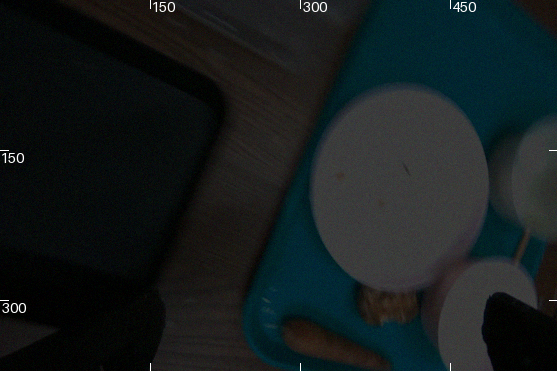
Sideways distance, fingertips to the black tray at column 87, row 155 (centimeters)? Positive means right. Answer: -17.1
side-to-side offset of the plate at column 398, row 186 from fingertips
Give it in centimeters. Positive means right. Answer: 7.0
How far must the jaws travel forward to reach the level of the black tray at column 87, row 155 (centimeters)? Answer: 15.3
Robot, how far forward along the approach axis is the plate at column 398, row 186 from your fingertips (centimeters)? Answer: 21.7
